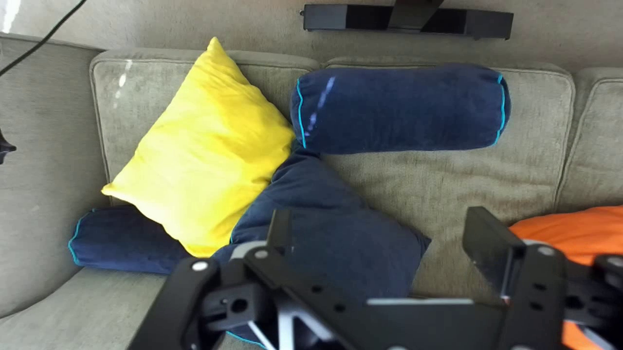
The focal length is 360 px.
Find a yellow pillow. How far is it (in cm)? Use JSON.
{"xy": [214, 150], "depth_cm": 72.9}
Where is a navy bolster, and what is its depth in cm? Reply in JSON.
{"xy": [399, 109], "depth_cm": 67.5}
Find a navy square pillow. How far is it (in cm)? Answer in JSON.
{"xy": [316, 187], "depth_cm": 72.0}
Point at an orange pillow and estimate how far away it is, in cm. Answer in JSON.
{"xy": [579, 231], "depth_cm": 74.2}
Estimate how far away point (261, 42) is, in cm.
125.4
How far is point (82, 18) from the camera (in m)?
1.33
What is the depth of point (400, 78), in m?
0.68
